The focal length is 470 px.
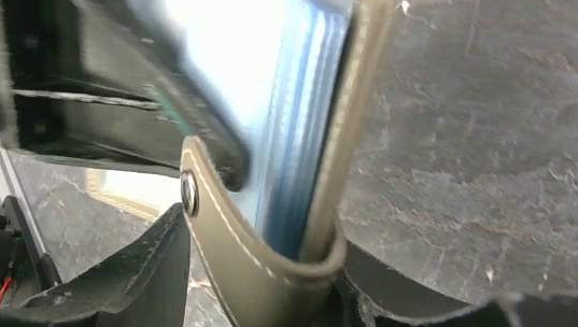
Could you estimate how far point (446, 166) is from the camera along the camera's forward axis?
0.768 ft

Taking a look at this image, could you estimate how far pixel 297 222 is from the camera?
9.4 centimetres

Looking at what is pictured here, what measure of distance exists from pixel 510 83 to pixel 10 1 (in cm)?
21.1

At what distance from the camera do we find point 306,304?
3.39 inches

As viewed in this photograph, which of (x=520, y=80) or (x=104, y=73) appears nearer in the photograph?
(x=104, y=73)

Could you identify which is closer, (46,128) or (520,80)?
(46,128)

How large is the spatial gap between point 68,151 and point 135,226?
0.781 ft

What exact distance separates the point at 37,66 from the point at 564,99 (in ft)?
0.696

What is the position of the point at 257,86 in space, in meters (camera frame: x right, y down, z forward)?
(-0.007, -0.018, 0.106)

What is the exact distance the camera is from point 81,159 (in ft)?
0.491

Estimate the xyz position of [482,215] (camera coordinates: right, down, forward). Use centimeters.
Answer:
(8.6, 2.3, 21.6)

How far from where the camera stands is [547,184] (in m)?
0.205

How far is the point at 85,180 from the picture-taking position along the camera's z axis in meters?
0.454

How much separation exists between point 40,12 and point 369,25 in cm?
11.4

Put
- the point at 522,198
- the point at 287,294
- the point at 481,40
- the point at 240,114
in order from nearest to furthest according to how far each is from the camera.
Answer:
1. the point at 287,294
2. the point at 240,114
3. the point at 522,198
4. the point at 481,40

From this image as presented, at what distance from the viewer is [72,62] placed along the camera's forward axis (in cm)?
14.7

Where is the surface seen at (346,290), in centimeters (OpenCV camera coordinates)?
(1.0, 2.3, 8.4)

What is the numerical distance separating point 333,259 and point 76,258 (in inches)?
15.57

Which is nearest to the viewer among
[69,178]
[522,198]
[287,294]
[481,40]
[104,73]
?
[287,294]

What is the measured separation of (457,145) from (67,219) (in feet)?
1.259

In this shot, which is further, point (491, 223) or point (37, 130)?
point (491, 223)

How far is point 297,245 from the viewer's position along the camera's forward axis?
0.313 ft

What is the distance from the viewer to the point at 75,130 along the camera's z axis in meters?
0.156
